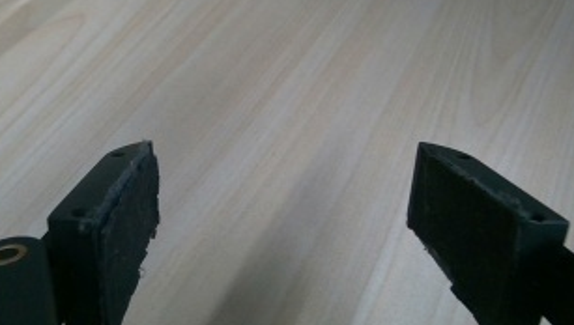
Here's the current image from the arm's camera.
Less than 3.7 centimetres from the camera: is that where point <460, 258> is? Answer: no
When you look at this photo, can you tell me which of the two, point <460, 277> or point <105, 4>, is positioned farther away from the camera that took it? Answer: point <105, 4>
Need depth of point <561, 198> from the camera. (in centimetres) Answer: 17.7 centimetres
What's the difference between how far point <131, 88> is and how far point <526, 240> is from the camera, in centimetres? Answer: 8.5 centimetres
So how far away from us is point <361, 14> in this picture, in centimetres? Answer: 19.9 centimetres
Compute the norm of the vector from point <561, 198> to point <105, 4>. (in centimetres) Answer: 21.1 centimetres
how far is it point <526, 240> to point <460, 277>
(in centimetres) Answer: 1.9 centimetres
